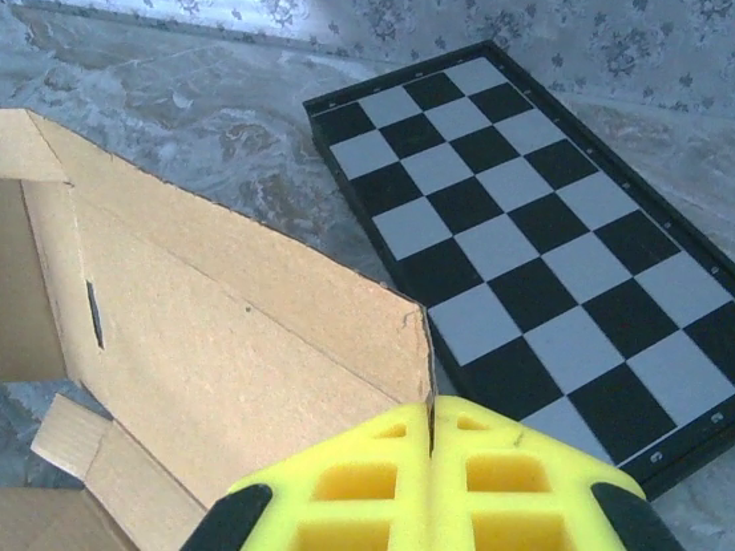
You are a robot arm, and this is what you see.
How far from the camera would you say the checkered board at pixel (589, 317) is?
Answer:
It's about 29.5 centimeters away.
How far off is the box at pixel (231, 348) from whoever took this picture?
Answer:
I'd say 18.0 centimeters.
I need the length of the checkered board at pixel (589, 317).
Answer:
Looks like 35.8 centimeters.
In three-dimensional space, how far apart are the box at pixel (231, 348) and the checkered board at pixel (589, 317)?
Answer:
My estimate is 19.8 centimeters.
